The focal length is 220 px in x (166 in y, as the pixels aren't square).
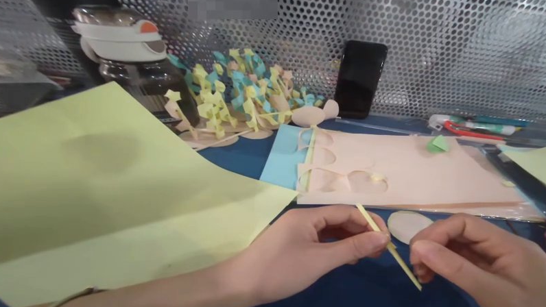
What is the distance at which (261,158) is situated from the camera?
12.99 inches

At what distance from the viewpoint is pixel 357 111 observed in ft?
1.471

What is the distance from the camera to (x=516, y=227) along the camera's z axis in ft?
0.603

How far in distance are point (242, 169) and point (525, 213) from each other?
1.229ft

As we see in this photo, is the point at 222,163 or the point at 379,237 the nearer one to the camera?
the point at 379,237

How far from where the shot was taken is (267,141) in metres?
0.380

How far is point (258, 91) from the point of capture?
1.302 feet

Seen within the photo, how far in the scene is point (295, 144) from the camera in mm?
354

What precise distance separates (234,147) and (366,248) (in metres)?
0.281

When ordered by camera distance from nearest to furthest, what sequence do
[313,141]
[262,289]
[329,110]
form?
[262,289]
[313,141]
[329,110]

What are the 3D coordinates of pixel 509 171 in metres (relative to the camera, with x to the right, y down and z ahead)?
(0.385, 0.031, 0.277)

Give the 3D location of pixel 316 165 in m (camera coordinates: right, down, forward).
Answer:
(0.061, 0.022, 0.302)

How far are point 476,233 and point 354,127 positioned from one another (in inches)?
13.45

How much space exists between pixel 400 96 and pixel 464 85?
0.122 m

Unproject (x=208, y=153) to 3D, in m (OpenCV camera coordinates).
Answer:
(-0.088, 0.002, 0.345)

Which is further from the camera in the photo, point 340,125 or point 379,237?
point 340,125

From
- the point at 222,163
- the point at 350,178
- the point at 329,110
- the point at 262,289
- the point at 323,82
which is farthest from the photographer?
the point at 323,82

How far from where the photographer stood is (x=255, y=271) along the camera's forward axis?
0.120m

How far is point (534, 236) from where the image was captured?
0.554 ft

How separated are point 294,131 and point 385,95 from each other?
0.226 metres

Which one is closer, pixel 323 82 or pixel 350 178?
pixel 350 178

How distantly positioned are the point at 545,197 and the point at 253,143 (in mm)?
454

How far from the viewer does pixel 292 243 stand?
13.2 centimetres
